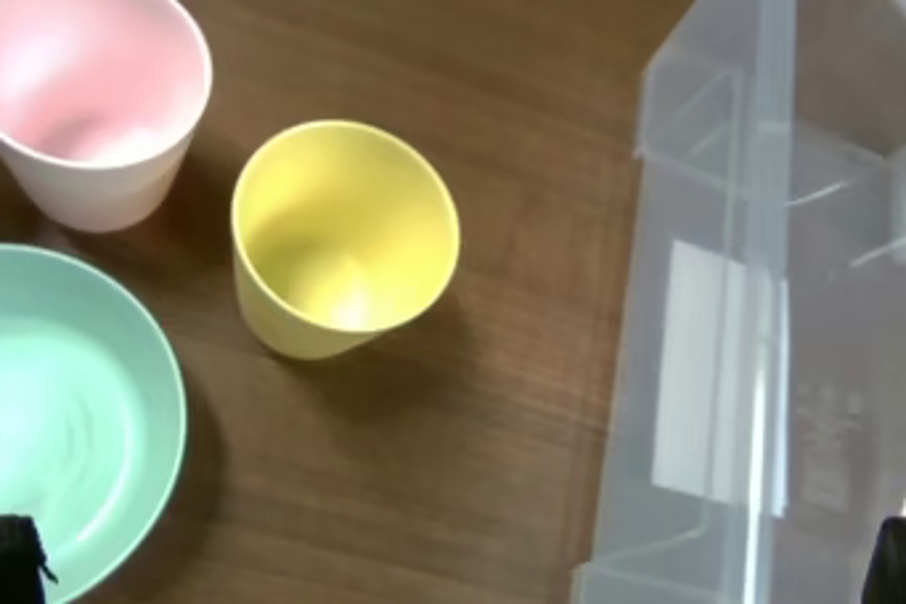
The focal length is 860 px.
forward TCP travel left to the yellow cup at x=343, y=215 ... 9.8 in
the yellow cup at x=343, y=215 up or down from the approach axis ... Down
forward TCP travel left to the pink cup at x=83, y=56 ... 9.8 in
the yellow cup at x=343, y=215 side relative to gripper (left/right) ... Left
